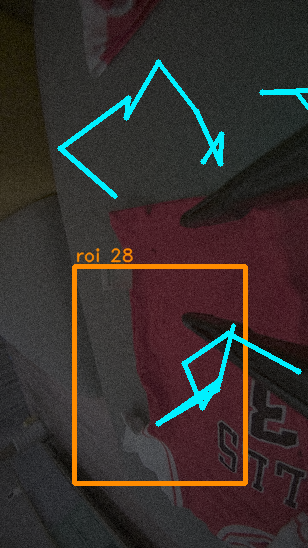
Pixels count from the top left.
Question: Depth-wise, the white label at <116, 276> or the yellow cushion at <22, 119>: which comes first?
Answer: The white label

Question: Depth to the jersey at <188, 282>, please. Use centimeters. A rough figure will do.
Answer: Around 19 centimetres

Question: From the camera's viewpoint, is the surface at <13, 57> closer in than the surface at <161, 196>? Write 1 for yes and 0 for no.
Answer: 0

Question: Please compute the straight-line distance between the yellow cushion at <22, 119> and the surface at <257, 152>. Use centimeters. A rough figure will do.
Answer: Around 45 centimetres

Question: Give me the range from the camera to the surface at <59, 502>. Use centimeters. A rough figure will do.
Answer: Around 179 centimetres

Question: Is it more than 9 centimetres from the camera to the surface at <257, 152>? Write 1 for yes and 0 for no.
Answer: 1

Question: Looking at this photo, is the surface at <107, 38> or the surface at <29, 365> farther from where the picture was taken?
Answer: The surface at <29, 365>

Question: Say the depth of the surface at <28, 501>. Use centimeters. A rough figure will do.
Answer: Around 177 centimetres

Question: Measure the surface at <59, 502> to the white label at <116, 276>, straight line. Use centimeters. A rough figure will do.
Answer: Around 277 centimetres

